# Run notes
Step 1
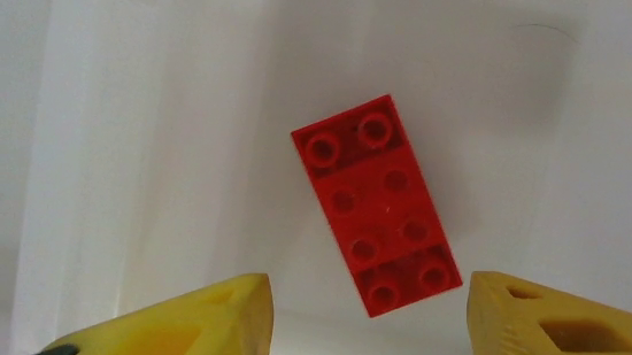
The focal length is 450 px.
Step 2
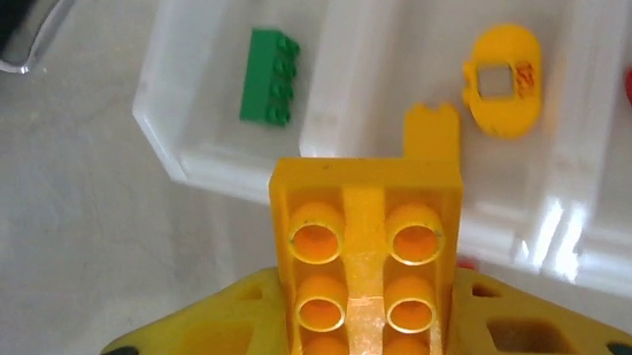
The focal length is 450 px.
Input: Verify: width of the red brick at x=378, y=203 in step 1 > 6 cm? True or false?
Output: False
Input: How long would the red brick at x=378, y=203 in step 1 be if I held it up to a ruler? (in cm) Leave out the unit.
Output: 6.1
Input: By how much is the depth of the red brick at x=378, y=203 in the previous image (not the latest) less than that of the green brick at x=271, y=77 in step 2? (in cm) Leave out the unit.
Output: 16.3
